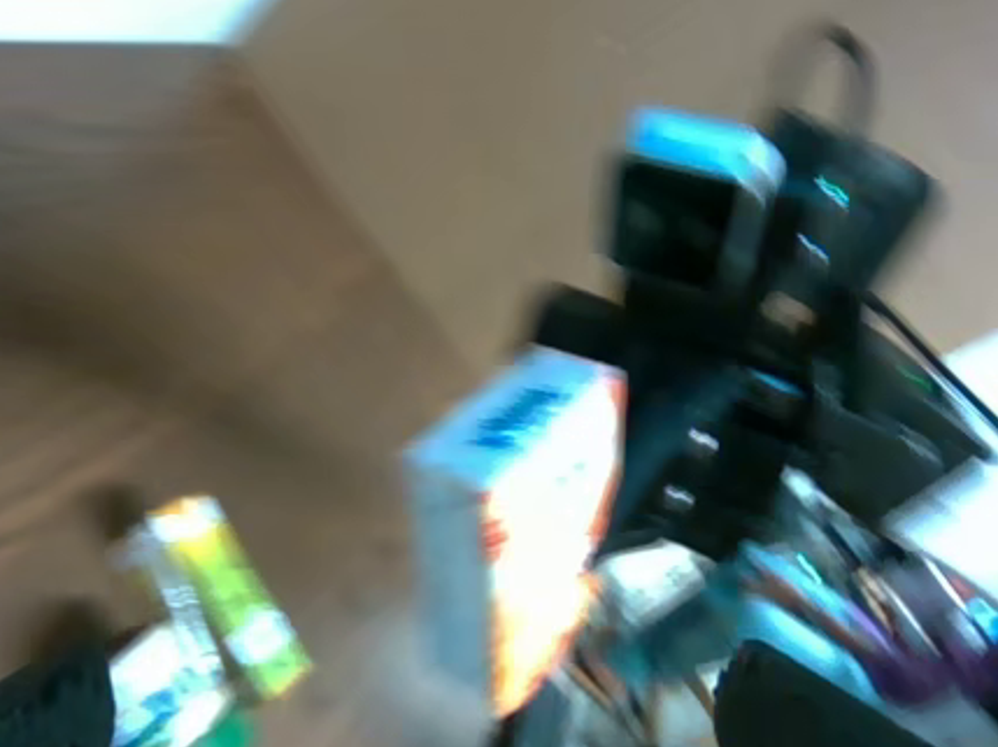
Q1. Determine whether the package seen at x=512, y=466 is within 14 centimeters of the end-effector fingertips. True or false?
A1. True.

